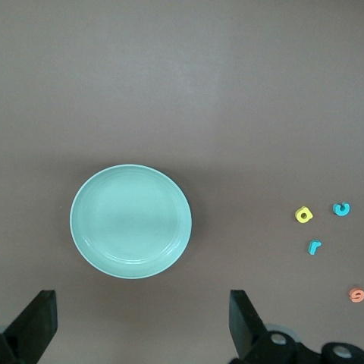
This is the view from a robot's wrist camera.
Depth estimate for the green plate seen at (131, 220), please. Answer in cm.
Around 49.4 cm
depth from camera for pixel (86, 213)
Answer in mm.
Around 479 mm
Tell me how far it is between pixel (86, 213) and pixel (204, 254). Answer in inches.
Around 8.6 in
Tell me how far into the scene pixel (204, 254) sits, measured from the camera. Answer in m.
Around 0.523 m
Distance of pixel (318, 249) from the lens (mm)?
Around 539 mm
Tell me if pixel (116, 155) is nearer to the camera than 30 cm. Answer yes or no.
No
